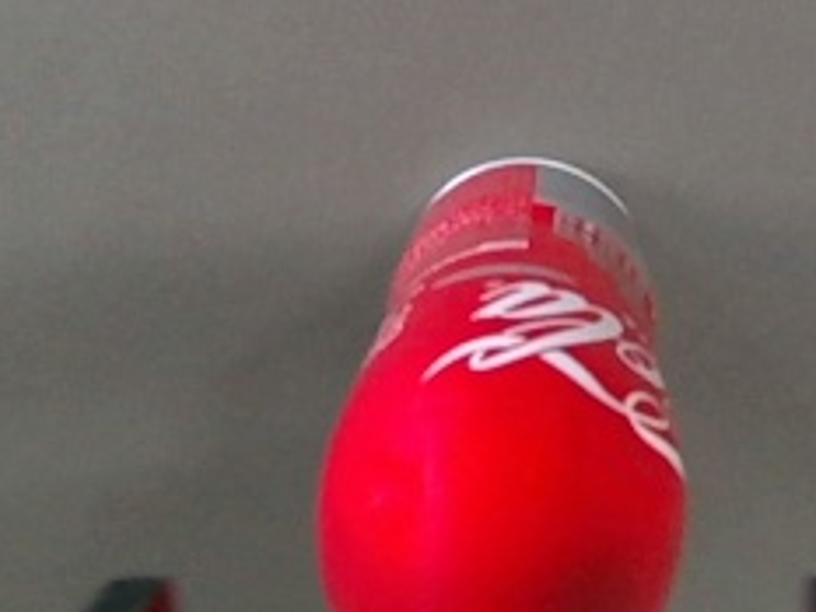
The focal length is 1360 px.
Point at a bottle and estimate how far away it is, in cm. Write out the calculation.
Location: (499, 501)
Edge pixels: (322, 578), (669, 584)
Size in pixels = sqrt((669 - 322)^2 + (584 - 578)^2) = 347 px
Physical size: about 3.9 cm
Distance = focal length * physical size / size in pixels = 1360 * 3.9 / 347 = 15.3 cm
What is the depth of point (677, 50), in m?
0.280
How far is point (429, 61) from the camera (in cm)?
27.9
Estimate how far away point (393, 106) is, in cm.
28.1
